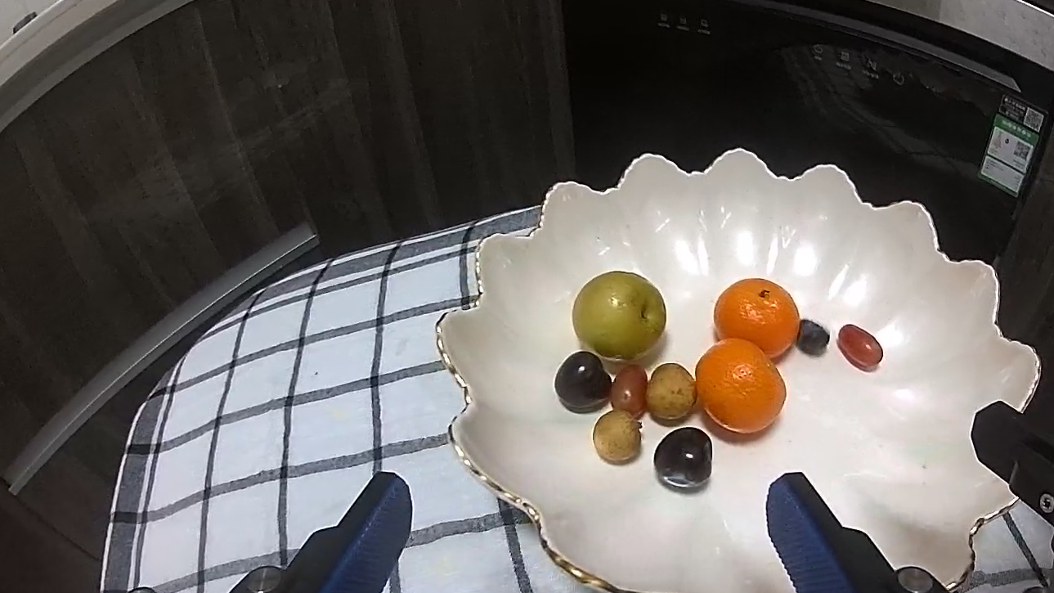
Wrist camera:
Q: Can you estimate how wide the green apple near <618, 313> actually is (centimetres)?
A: approximately 5 cm
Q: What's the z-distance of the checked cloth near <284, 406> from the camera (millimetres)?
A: approximately 274 mm
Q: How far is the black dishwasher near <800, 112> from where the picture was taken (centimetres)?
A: approximately 45 cm
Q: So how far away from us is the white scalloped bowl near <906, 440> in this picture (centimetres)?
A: approximately 21 cm
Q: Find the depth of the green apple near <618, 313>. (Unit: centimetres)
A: approximately 25 cm
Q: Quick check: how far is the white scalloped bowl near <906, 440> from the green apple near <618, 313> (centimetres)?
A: approximately 16 cm
